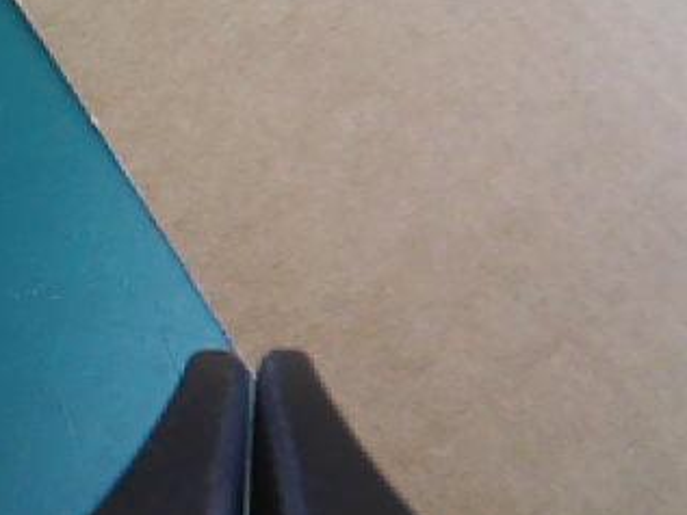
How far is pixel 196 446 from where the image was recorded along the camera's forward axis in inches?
3.78

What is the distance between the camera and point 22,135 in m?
0.24

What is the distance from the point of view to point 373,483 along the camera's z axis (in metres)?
0.09

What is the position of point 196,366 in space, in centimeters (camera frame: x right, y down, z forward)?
(-1.6, 1.2, 11.4)

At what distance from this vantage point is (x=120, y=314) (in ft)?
0.75

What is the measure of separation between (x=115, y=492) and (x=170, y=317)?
140 millimetres

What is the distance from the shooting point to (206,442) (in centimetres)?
9.7

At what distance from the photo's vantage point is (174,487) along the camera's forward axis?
90 millimetres

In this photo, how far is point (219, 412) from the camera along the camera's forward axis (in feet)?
0.34

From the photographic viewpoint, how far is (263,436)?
101 mm

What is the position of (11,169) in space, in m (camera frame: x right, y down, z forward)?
(-0.075, -0.020, 0.236)

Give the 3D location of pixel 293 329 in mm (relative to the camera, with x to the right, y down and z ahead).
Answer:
(-11, 15, 227)

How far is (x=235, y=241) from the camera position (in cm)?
23.2
